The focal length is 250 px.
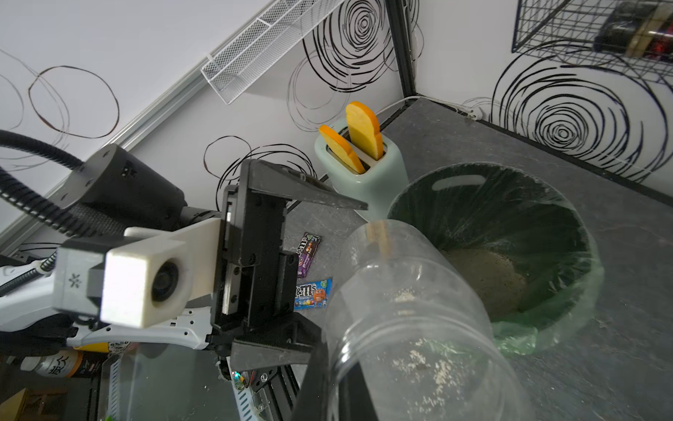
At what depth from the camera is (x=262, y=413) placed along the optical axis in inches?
19.67

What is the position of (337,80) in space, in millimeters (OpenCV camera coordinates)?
(0, -337, 692)

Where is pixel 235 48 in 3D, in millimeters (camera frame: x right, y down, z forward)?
(-206, -306, 503)

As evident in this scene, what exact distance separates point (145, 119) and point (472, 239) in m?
0.650

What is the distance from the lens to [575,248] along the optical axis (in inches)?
9.42

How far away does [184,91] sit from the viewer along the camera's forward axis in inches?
19.84

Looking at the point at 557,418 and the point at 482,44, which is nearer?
the point at 557,418

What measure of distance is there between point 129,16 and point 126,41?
38mm

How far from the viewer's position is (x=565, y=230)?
0.835 ft

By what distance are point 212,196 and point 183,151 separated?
0.138m

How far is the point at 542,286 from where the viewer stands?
27.3cm

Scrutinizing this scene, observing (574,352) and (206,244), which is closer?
(206,244)

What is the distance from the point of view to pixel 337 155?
55.5 centimetres

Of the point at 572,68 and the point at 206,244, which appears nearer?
the point at 206,244

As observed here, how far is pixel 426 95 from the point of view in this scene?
79.8 cm

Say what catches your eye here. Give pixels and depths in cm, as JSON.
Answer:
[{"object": "oatmeal", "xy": [484, 272], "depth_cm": 42.8}]

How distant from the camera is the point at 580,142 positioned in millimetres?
514

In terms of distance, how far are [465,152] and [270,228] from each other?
1.926ft
